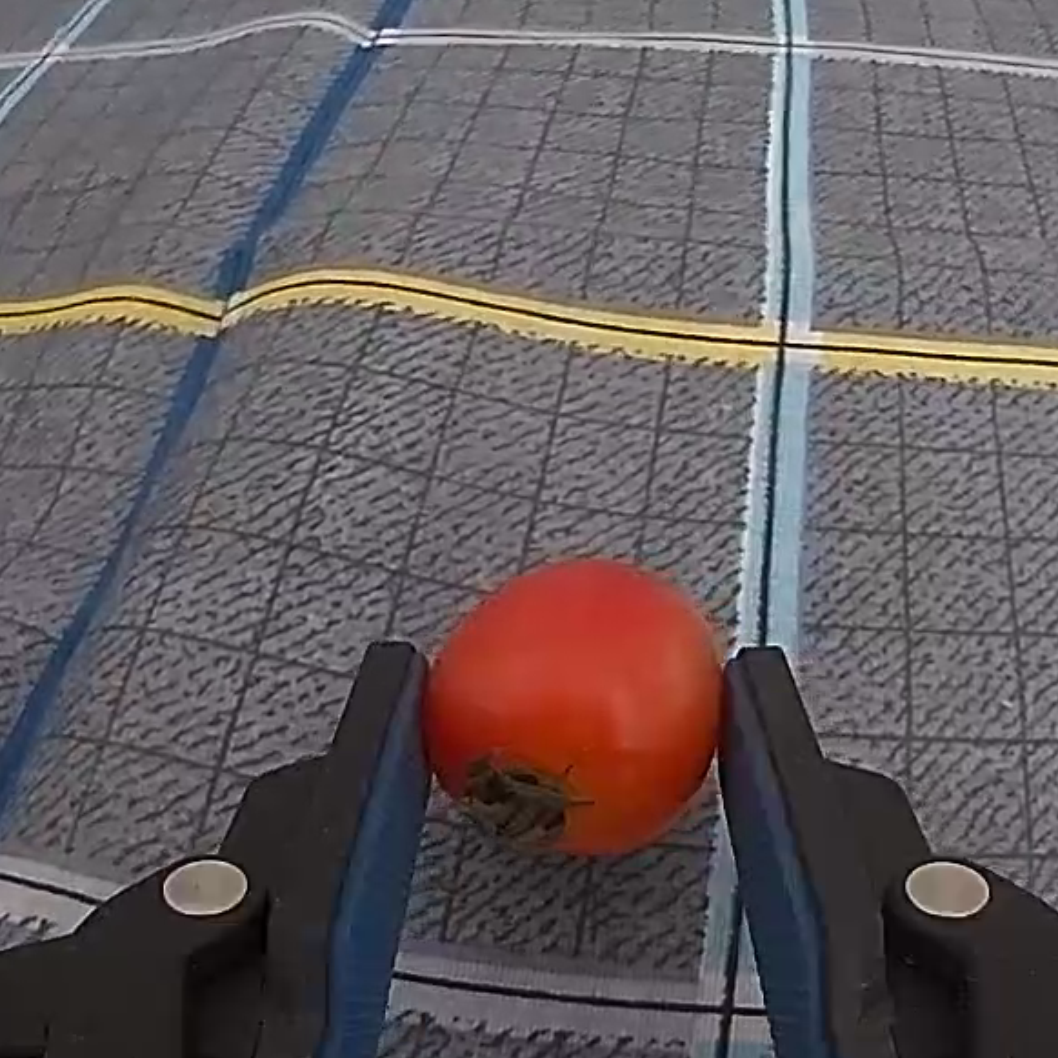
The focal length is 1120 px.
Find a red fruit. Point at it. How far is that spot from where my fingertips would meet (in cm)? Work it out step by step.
Where the fingertips would meet: pixel (577, 692), depth ≈ 12.9 cm
Red fruit: pixel (578, 689), depth ≈ 10.4 cm
Ahead = object depth - fingertip depth = 10.4 - 12.9 = -2.5 cm
Right of the fingertips ≈ 0.0 cm
Down from the fingertips ≈ -0.7 cm
Total distance = sqrt(ahead^2 + right^2 + down^2) = sqrt((-2.5)^2 + 0.0^2 + (-0.7)^2) = 2.6 cm
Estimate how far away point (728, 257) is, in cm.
20.7
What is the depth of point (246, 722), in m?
0.144
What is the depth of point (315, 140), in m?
0.242
